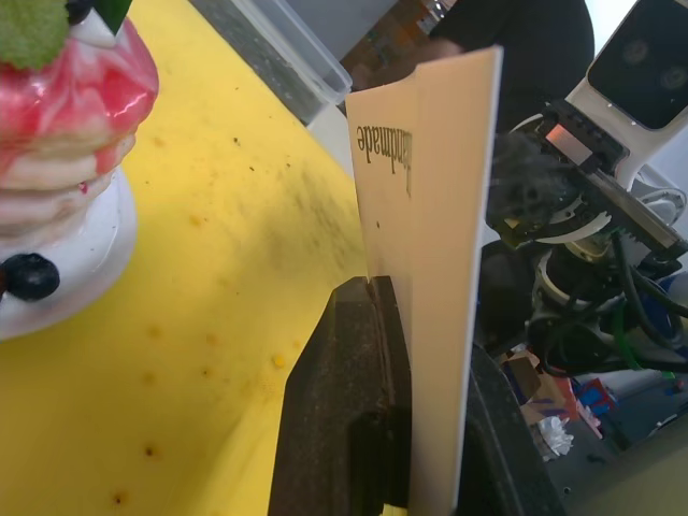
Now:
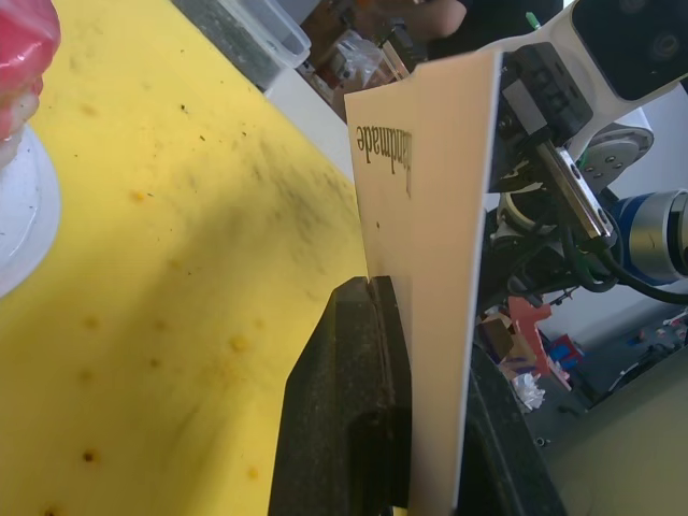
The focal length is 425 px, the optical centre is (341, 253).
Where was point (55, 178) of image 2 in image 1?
[132, 203]
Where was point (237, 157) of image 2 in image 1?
[281, 187]
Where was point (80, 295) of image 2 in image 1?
[146, 306]
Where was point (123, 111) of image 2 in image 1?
[185, 143]
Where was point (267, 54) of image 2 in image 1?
[311, 91]
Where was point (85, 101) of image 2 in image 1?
[155, 134]
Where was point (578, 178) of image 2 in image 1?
moved
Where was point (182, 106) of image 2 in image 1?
[235, 139]
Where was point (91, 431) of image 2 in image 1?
[153, 429]
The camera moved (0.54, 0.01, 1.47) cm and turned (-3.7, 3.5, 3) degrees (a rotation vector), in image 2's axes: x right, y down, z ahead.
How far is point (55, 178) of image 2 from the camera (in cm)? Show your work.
Match in image 1: (132, 203)
Lens distortion: small
Corrected for the turn = (132, 203) rotated by (3.7, -3.5, -3) degrees = (93, 185)
Shift in x = 93 − 55 = 38 px
Pixels from centre = 93 − 341 = -248 px
Depth = (focal length × move right − pixels from centre × move ahead) / shift = (425 × 0.54 − (-248) × 1.47) / 38 = (229.5 − (-364.56)) / 38 = 594.06 / 38 = 15.6 cm
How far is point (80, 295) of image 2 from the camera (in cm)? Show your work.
Match in image 1: (146, 306)
Lens distortion: small
Corrected for the turn = (146, 306) rotated by (3.7, -3.5, -3) degrees = (118, 291)
Shift in x = 118 − 80 = 38 px
Pixels from centre = 118 − 341 = -223 px
Depth = (focal length × move right − pixels from centre × move ahead) / shift = (425 × 0.54 − (-223) × 1.47) / 38 = (229.5 − (-327.81)) / 38 = 557.31 / 38 = 14.7 cm
